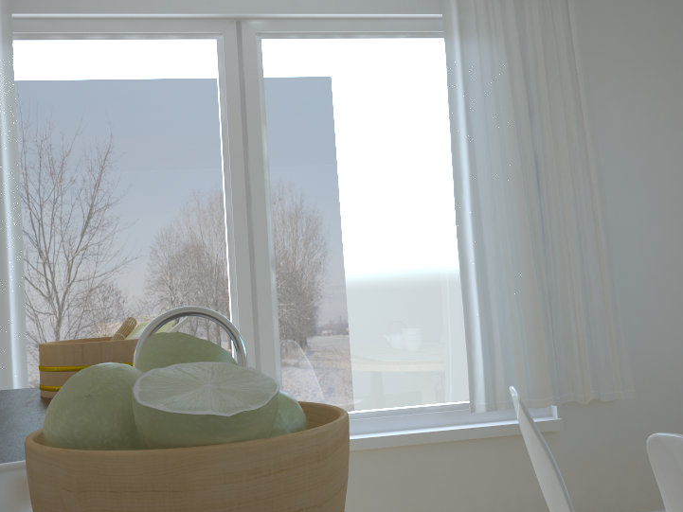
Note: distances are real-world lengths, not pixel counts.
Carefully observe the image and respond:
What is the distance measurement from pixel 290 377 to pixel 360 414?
1.19 ft

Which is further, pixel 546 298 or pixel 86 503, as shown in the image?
pixel 546 298

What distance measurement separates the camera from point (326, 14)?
384cm

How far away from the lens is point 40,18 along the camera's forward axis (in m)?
3.57

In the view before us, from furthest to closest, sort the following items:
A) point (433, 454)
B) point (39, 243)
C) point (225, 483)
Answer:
point (433, 454) → point (39, 243) → point (225, 483)

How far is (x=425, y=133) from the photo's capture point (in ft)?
13.1

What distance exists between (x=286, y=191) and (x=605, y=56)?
5.65 ft

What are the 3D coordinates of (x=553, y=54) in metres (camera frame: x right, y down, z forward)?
(1.01, -0.96, 4.03)

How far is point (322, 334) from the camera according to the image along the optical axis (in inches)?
151

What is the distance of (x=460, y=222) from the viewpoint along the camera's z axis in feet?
12.8

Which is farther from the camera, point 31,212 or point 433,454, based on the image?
point 433,454

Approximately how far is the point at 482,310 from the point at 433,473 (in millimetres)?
755

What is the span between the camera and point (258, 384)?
0.49m

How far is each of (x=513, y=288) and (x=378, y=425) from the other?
0.87 meters

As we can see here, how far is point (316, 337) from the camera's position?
3.82m

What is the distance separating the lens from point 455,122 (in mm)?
3920

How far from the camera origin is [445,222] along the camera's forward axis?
400 cm

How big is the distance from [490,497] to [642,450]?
0.78 meters

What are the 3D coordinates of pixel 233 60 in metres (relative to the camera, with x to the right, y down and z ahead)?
(-0.49, -0.90, 3.77)

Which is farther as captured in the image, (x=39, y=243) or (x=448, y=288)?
(x=448, y=288)

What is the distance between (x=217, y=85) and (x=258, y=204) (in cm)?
58

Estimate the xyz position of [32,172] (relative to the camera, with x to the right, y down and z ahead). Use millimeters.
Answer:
(-1344, -361, 3560)

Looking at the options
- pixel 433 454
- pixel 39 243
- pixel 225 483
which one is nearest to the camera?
pixel 225 483
